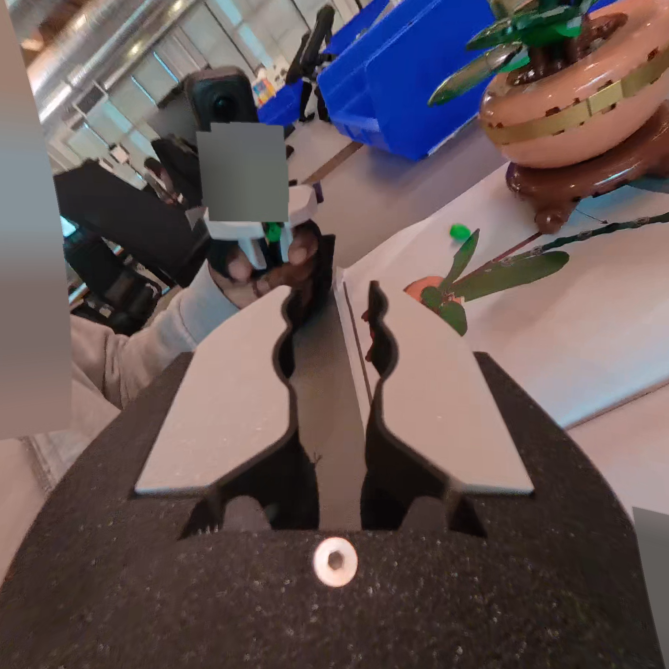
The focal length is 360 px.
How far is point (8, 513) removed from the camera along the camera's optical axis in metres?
0.197

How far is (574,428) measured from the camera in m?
0.128

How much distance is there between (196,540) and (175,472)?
1.6 centimetres

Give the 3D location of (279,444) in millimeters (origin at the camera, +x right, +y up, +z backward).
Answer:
(-11, -21, -71)

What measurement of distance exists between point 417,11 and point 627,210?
450mm

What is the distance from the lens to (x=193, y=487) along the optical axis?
6.4 centimetres

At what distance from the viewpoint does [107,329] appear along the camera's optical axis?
0.393 meters

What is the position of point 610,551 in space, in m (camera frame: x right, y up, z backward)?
(0.042, -0.033, -0.056)

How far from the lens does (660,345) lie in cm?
12.2

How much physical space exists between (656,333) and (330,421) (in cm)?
15.0

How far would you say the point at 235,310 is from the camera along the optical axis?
0.297m

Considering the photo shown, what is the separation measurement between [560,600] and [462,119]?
40.1cm

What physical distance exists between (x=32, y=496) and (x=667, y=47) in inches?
14.42

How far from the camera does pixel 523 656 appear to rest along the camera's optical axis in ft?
0.142

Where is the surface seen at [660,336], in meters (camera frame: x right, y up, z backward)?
(0.114, 0.000, -0.123)

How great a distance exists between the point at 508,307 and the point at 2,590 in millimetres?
189

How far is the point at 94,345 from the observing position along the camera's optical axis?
1.191 ft

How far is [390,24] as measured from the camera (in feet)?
1.438
